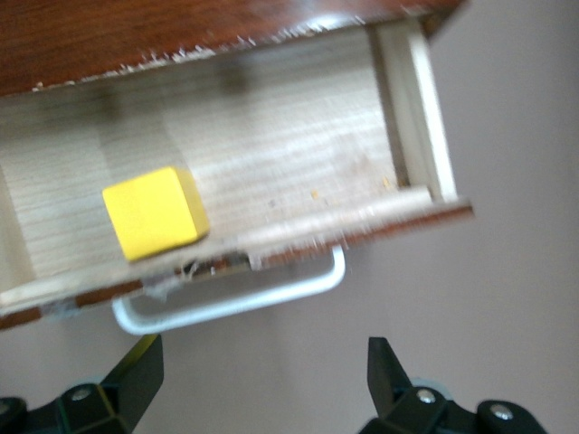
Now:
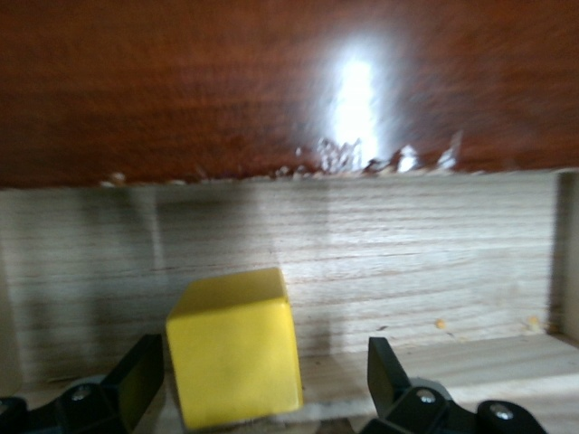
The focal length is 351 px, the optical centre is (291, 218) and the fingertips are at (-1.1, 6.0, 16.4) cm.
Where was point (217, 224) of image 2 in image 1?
[142, 149]
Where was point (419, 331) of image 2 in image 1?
[300, 203]
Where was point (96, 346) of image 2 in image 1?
[79, 245]
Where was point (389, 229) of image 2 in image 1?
[259, 131]
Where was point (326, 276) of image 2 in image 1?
[223, 172]
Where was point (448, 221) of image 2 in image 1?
[301, 118]
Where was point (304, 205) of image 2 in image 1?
[198, 126]
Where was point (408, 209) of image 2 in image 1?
[269, 114]
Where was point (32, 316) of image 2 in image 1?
[34, 231]
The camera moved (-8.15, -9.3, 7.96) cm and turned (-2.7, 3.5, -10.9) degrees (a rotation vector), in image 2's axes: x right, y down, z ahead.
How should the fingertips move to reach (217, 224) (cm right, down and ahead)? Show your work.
Match in image 1: (142, 149)
Lens distortion: small
Without the rotation = (142, 149) rotated by (2.7, -3.5, 10.9) degrees = (132, 99)
Parallax in y = 99 - 224 = -125 px
Pixels from centre = 99 - 218 = -119 px
Depth = (focal length * move down - pixels from centre * move ahead) / parallax = (351 * (-9.3) - (-119) * 7.96) / (-125) = (-3264.3 - (-947.24)) / (-125) = -2317.06 / (-125) = 18.5 cm
Right of the camera = (x - centre x) * depth / focal length = (217 - 291) * 18.5 / 351 = -3.9 cm
Down from the camera = (y - centre y) * depth / focal length = (224 - 218) * 18.5 / 351 = 0.3 cm
From the fingertips = (right, down, depth) - fingertips = (-3.9, 0.3, 18.5) - (-1.1, 6.0, 16.4) = (-2.8, -5.7, 2.1) cm
Is that point where the fingertips would close? no
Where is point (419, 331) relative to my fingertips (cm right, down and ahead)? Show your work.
Match in image 1: (300, 203)
Lens distortion: small
Without the rotation = (300, 203) rotated by (2.7, -3.5, 10.9) degrees = (283, 186)
Parallax in y = 186 - 331 = -145 px
Pixels from centre = 186 - 218 = -32 px
Depth = (focal length * move down - pixels from centre * move ahead) / parallax = (351 * (-9.3) - (-32) * 7.96) / (-145) = (-3264.3 - (-254.72)) / (-145) = -3009.58 / (-145) = 20.8 cm
Right of the camera = (x - centre x) * depth / focal length = (419 - 291) * 20.8 / 351 = 7.6 cm
Down from the camera = (y - centre y) * depth / focal length = (331 - 218) * 20.8 / 351 = 6.7 cm
From the fingertips = (right, down, depth) - fingertips = (7.6, 6.7, 20.8) - (-1.1, 6.0, 16.4) = (8.7, 0.7, 4.4) cm
Is that point where the fingertips would close? no
